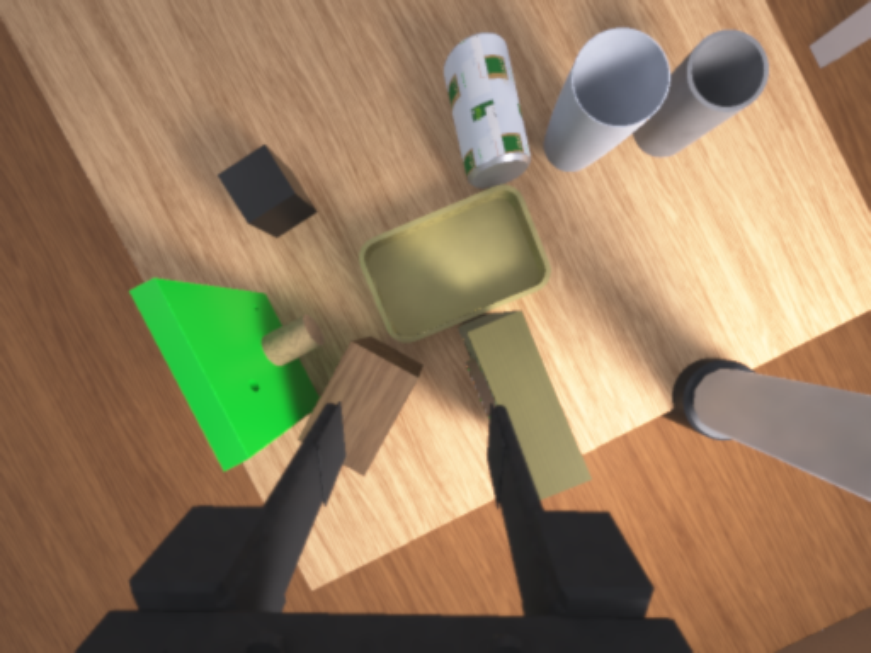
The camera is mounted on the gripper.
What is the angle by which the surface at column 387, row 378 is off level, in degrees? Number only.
0
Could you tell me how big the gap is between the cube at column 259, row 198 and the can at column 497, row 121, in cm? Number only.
17.1
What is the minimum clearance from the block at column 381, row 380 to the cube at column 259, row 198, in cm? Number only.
15.4
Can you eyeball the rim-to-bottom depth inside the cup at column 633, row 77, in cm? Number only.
9.7
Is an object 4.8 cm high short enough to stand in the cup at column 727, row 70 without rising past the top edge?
Yes.
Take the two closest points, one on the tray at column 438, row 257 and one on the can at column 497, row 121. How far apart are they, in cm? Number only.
0.8
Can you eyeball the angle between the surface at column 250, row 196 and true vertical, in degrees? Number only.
90
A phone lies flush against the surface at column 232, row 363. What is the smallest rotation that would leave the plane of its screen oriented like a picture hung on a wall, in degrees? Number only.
0
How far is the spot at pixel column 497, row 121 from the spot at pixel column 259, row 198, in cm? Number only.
24.1
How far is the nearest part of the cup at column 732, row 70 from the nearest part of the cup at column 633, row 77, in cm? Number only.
2.9
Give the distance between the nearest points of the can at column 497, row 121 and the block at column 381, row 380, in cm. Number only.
19.8
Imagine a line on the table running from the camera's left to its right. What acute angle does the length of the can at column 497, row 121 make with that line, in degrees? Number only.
77
